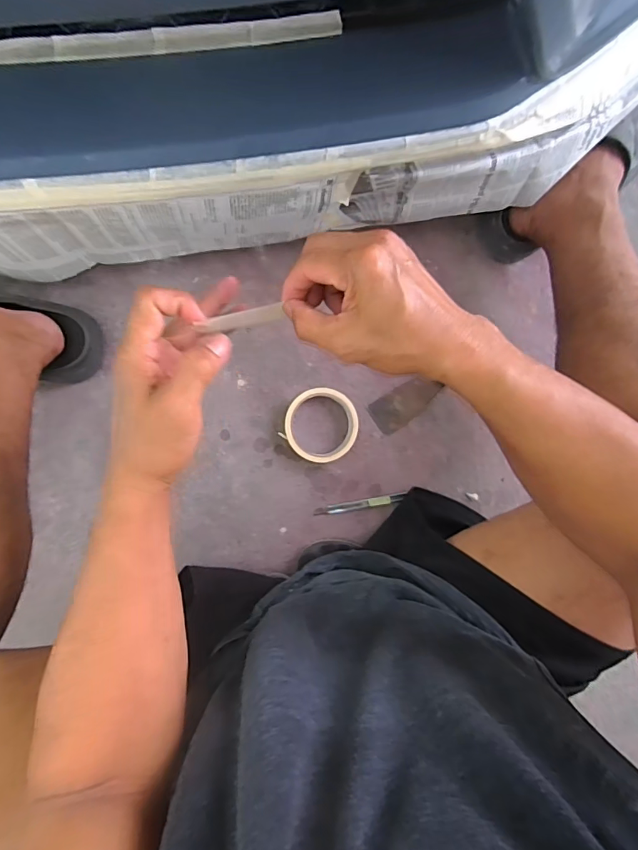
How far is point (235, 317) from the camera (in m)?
0.315
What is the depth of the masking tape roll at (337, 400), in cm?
59.4
